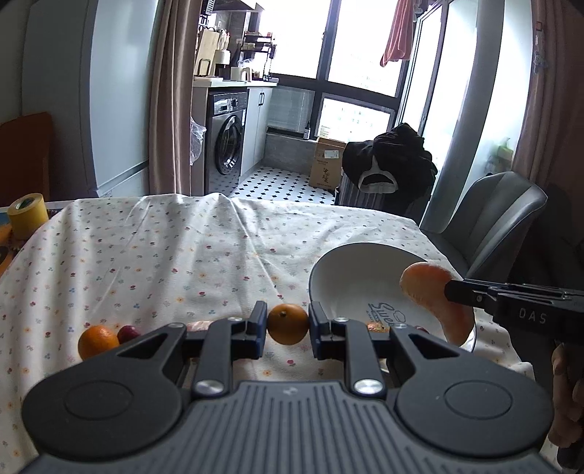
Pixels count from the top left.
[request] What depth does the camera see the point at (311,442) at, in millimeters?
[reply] 43
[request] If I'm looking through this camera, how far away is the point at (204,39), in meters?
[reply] 1.179
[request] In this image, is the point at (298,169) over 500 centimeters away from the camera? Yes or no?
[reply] no
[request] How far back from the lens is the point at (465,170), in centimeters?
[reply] 105.2
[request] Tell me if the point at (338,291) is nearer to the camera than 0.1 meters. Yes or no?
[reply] no
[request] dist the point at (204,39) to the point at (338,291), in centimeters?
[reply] 160.0
